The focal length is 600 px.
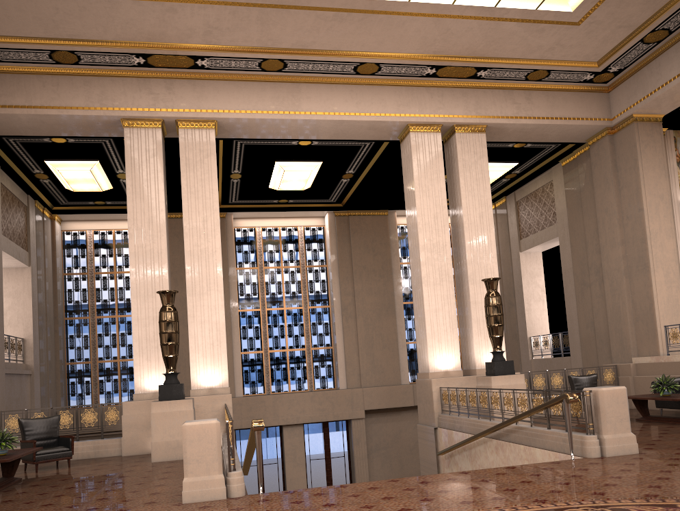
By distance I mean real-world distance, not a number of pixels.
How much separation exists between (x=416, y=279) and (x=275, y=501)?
7.81 metres

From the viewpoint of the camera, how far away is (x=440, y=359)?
40.4ft

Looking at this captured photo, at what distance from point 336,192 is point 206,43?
24.2 feet

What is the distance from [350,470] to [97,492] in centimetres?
1236

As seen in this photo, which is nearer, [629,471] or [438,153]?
[629,471]

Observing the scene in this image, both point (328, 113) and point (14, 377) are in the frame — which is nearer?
point (328, 113)

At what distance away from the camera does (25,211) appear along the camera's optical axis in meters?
15.7

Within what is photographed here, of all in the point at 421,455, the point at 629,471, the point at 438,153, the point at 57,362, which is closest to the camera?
the point at 629,471

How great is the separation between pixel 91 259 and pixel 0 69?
7.80 metres

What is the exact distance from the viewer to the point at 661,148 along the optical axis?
13.5m

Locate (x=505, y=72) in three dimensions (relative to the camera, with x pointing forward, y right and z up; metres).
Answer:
(13.13, 3.46, 3.80)

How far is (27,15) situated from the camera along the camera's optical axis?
33.7 ft

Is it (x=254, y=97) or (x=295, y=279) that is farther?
(x=295, y=279)

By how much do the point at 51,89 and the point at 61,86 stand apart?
0.19 m

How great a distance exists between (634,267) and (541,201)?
14.5 feet

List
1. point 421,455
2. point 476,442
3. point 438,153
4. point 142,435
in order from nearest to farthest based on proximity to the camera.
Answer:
point 476,442 < point 142,435 < point 421,455 < point 438,153

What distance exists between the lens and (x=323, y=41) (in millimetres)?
11644

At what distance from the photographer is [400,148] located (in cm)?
1457

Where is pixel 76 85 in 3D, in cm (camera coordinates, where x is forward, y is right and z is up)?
(1177, -496, 317)

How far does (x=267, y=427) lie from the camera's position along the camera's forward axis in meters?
17.9

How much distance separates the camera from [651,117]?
44.7 feet

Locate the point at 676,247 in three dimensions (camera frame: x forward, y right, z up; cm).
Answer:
(1312, 728, 16)

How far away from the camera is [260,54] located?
463 inches
